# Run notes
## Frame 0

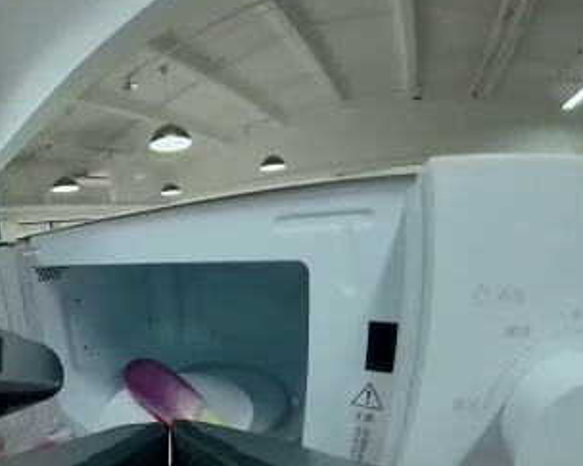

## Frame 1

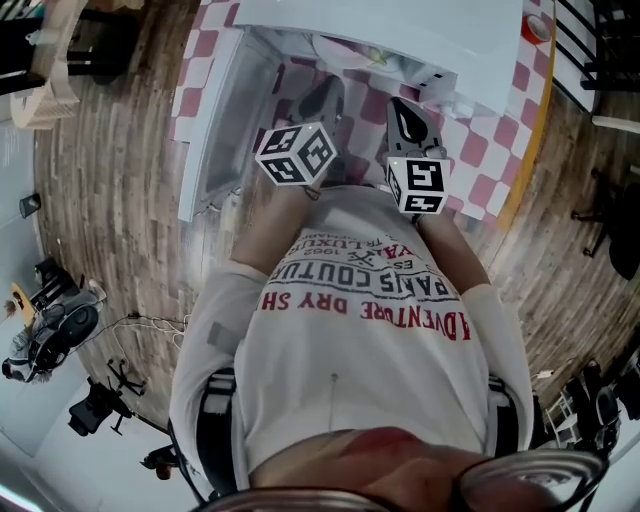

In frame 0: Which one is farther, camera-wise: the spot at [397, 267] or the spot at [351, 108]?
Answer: the spot at [351, 108]
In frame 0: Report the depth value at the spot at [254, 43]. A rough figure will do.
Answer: 11 feet
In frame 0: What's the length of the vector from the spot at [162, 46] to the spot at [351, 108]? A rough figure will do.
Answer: 11 feet
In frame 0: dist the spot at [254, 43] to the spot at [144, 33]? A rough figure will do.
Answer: 8 feet
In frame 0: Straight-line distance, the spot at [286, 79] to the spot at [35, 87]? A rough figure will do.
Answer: 11 feet
